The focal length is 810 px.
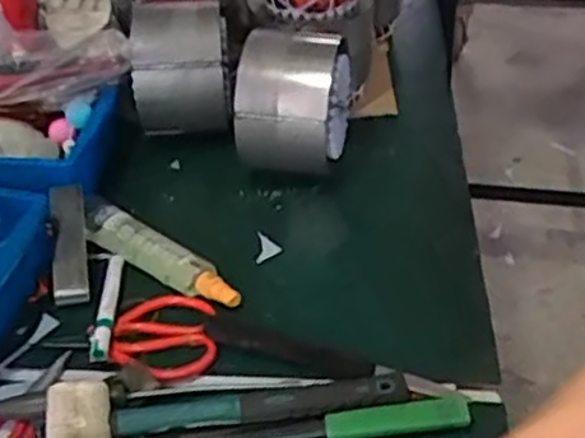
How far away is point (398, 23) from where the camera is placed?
122.6 centimetres

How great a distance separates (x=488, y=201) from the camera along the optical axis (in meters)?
1.832

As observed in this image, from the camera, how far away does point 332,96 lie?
0.840 meters

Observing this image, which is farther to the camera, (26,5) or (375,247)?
(26,5)

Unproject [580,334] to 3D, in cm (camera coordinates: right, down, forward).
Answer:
(60.5, 24.3, 168.3)

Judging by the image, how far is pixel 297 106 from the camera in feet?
2.834

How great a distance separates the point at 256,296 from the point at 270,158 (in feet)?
0.632

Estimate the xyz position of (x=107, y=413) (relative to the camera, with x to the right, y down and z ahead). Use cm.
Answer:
(-14.4, 15.2, 64.6)

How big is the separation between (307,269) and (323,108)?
0.551 ft

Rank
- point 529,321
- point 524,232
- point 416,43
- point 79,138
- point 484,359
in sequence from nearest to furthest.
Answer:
point 484,359, point 79,138, point 416,43, point 529,321, point 524,232

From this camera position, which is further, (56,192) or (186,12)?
(186,12)

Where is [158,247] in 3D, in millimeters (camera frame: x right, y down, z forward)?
(-129, 28, 797)

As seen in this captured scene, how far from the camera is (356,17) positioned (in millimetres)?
977

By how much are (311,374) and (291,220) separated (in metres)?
0.219

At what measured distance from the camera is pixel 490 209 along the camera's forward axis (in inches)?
72.54

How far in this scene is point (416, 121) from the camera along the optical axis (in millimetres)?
1020

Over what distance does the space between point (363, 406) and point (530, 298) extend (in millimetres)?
1096

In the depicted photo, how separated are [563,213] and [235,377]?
139.0cm

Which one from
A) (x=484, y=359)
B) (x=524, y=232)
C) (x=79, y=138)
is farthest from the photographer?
(x=524, y=232)

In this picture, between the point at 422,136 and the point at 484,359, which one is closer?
the point at 484,359

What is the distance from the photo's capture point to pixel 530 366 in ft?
5.356

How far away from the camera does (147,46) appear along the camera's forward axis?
90.4 cm

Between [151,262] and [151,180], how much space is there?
0.513ft
